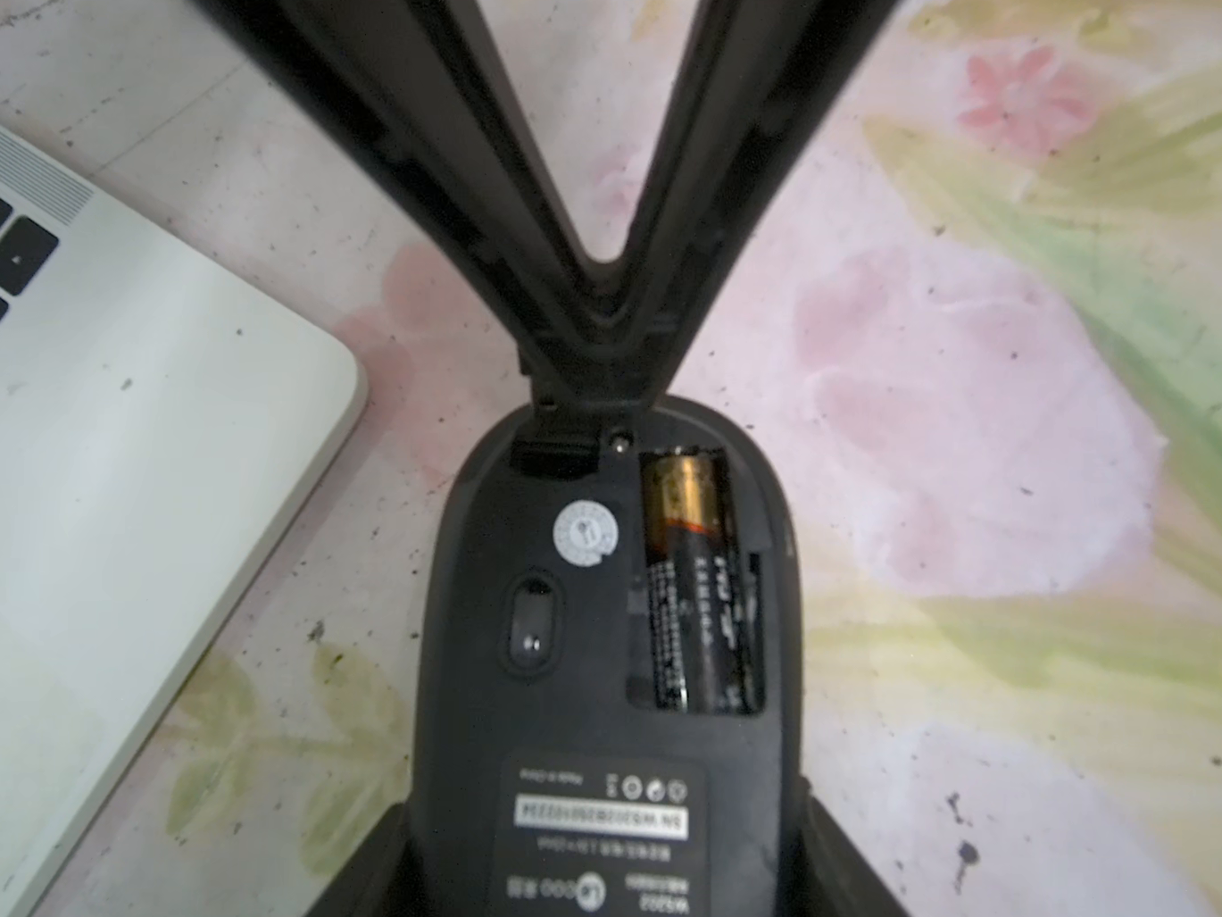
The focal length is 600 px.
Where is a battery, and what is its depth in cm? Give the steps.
Position in the image: (691, 558)
Opposite edges: (685, 449), (703, 712)
Apparent span = √((703 − 685)² + (712 − 449)²) = 264 px
Real span ≈ 3.9 cm
Depth = focal length × real span ÷ apparent span = 600 × 3.9 ÷ 264 = 8.9 cm
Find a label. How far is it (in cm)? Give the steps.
Position in the image: (602, 822)
Opposite edges: (495, 838), (706, 854)
Apparent span = √((706 − 495)² + (854 − 838)²) = 212 px
Real span ≈ 2.8 cm
Depth = focal length × real span ÷ apparent span = 600 × 2.8 ÷ 212 = 7.9 cm
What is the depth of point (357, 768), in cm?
12.0
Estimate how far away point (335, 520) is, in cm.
13.3
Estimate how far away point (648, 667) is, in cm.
8.8
